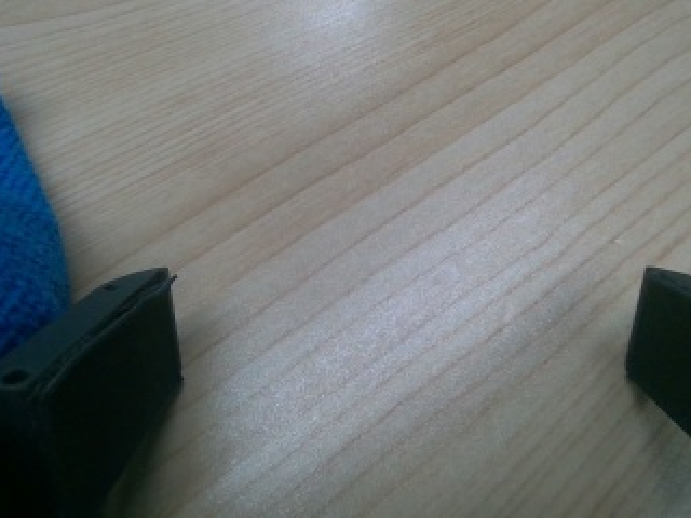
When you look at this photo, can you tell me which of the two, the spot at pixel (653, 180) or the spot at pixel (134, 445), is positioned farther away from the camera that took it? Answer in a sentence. Of the spot at pixel (653, 180) and the spot at pixel (134, 445), the one farther from the camera is the spot at pixel (653, 180).
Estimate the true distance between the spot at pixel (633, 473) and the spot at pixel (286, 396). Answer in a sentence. The straight-line distance between the spot at pixel (633, 473) and the spot at pixel (286, 396) is 6.9 centimetres.
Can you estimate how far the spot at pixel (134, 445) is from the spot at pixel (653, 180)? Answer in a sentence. The straight-line distance between the spot at pixel (653, 180) and the spot at pixel (134, 445) is 12.8 centimetres.
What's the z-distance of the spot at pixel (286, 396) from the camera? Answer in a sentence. The distance from the camera to the spot at pixel (286, 396) comes out to 9.5 centimetres.
